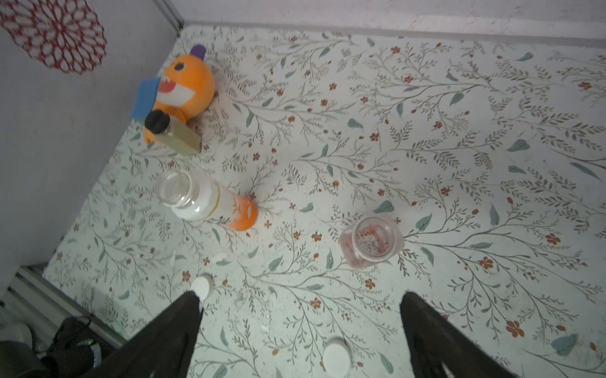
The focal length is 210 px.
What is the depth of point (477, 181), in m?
0.33
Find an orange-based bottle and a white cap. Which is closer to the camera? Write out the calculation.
Orange-based bottle: pixel (196, 197), depth ≈ 24.9 cm
White cap: pixel (335, 357), depth ≈ 29.7 cm
Compare the depths: 24.9 < 29.7
Closer: orange-based bottle
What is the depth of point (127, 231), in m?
0.46
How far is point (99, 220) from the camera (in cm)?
48.5
